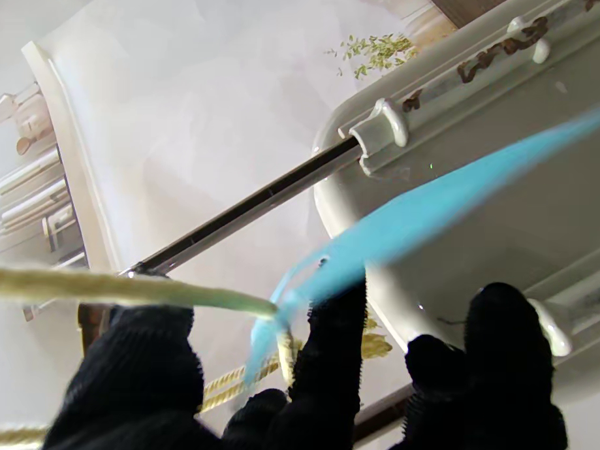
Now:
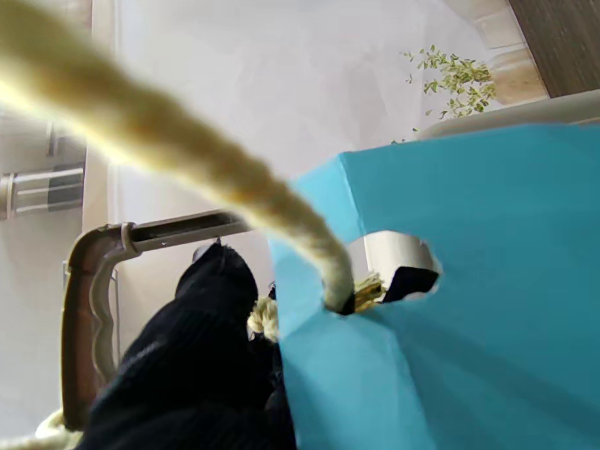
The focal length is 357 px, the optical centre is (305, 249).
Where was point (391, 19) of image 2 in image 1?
[306, 27]
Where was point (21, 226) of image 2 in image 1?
[47, 320]
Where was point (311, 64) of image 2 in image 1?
[249, 91]
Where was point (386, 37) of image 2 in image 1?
[306, 44]
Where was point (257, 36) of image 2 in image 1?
[195, 85]
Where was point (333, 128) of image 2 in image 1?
[287, 139]
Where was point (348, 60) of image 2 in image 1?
[280, 76]
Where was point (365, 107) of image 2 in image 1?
[309, 110]
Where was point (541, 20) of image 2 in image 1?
out of view
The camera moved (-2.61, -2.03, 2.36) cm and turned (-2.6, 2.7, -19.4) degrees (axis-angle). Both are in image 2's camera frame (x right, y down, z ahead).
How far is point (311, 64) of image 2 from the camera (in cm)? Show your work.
Same point in image 1: (249, 91)
Lens distortion: small
Without the rotation = (249, 91) rotated by (2.6, -2.7, 19.4) degrees = (291, 58)
Disparity in x = 291 − 311 = -20 px
Pixels from centre = 291 − 305 = -14 px
Depth = (focal length × move right − pixels from centre × move ahead) / disparity = (357 × (-2.61) − (-14) × 2.36) / (-20) = (-931.77 − (-33.04)) / (-20) = -898.73 / (-20) = 44.9 cm
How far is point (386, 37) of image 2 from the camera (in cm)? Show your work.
Same point in image 1: (306, 44)
Lens distortion: small
Without the rotation = (306, 44) rotated by (2.6, -2.7, 19.4) degrees = (362, 32)
Disparity in x = 362 − 386 = -24 px
Pixels from centre = 362 − 305 = 57 px
Depth = (focal length × move right − pixels from centre × move ahead) / disparity = (357 × (-2.61) − 57 × 2.36) / (-24) = (-931.77 − 134.52) / (-24) = -1066.29 / (-24) = 44.4 cm
